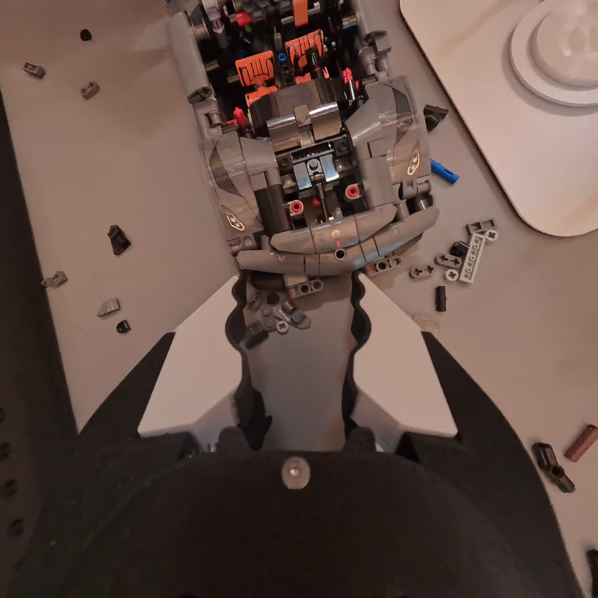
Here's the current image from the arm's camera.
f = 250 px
(1) Estimate the camera's range to the spot at pixel [50, 316].
Solution: Close to 182mm.
(2) Estimate the camera's range to the spot at pixel [283, 206].
Solution: Close to 134mm.
(3) Estimate the camera's range to the spot at pixel [107, 144].
Solution: Close to 199mm.
(4) Estimate the camera's range to the spot at pixel [257, 83].
Solution: Close to 162mm.
(5) Estimate the camera's range to the spot at pixel [542, 279].
Solution: Close to 157mm.
(6) Estimate the camera's range to the spot at pixel [111, 33].
Solution: Close to 214mm.
(7) How far apart, point to point, are the spot at pixel [50, 316] and the spot at pixel [283, 206]?
Solution: The distance is about 189mm.
